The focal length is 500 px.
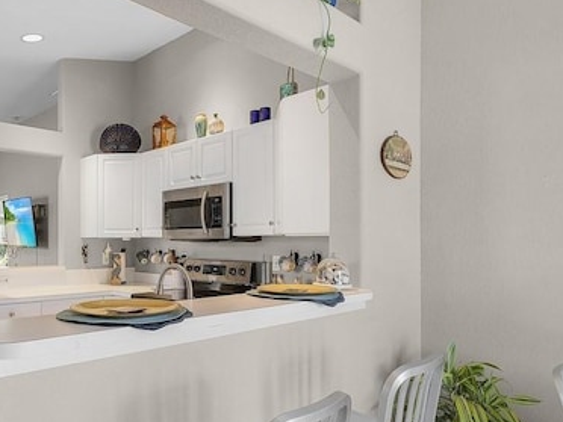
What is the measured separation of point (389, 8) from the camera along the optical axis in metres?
2.71

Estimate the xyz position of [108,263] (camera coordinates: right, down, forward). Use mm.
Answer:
(-1700, 516, 4661)

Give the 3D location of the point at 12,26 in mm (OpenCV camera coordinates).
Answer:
(-2059, -1421, 3676)

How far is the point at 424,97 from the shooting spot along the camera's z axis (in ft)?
9.72

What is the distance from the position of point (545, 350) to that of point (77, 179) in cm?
387

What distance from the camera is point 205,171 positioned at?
377cm

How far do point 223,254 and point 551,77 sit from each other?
2422 millimetres

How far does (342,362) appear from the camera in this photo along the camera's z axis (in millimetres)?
2271

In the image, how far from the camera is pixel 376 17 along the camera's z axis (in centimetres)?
258

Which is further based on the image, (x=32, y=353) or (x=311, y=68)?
(x=311, y=68)

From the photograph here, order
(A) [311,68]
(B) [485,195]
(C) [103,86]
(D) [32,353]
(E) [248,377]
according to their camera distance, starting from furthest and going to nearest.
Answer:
1. (C) [103,86]
2. (B) [485,195]
3. (A) [311,68]
4. (E) [248,377]
5. (D) [32,353]

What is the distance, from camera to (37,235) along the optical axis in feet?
17.1

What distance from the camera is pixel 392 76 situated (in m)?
2.72

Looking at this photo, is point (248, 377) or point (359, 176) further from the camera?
point (359, 176)

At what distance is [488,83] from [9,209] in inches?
203

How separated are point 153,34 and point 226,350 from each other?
3.43m

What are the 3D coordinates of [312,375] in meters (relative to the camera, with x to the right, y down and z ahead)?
(0.13, 0.70, 2.09)

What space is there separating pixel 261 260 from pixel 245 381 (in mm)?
2007

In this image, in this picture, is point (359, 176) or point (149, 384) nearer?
point (149, 384)

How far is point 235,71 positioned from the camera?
13.3ft

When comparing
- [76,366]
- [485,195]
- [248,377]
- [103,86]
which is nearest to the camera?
[76,366]

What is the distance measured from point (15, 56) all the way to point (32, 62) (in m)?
0.20

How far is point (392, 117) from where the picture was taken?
2707mm
